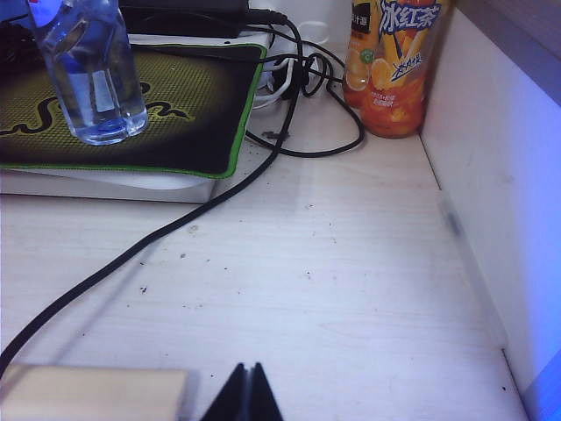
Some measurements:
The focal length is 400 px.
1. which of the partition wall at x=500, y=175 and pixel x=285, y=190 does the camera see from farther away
Pixel x=285, y=190 is more distant.
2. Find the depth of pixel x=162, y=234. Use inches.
Maybe 12.5 inches.
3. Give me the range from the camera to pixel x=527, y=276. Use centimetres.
It's about 23.0 centimetres away.
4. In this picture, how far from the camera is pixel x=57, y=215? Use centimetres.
Roughly 33.5 centimetres.
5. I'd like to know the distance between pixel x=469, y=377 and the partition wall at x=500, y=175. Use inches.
5.1 inches
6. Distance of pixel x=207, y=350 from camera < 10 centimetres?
no
